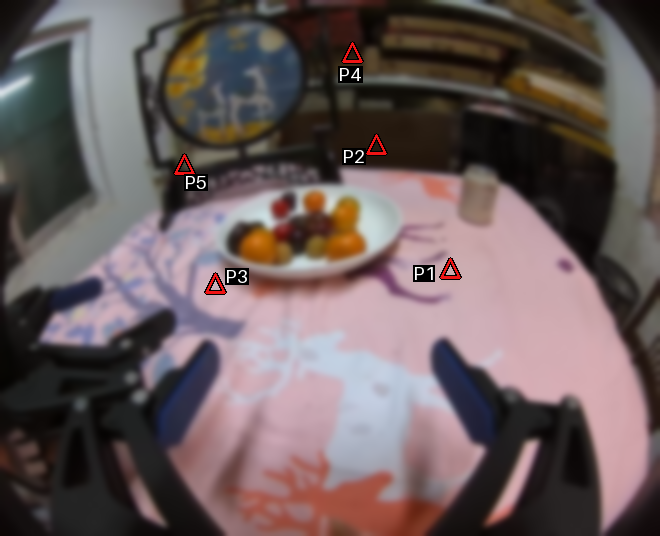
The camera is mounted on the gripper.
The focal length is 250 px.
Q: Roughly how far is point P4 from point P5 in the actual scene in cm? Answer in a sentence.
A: The distance separating point P4 and point P5 is roughly 114.1cm.
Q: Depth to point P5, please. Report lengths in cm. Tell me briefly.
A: The depth of point P5 is 128.5cm.
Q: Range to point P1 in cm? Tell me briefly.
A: Along the camera's viewing axis, point P1 is 28.0cm out.
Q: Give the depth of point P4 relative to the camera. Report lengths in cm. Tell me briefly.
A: The photo places point P4 at a depth of 81.4cm.
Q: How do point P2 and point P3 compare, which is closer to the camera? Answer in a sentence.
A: For point P2 versus point P3, closer to the camera is point P3.
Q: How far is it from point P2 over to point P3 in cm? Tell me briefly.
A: Between point P2 and point P3, the distance is 102.4cm.
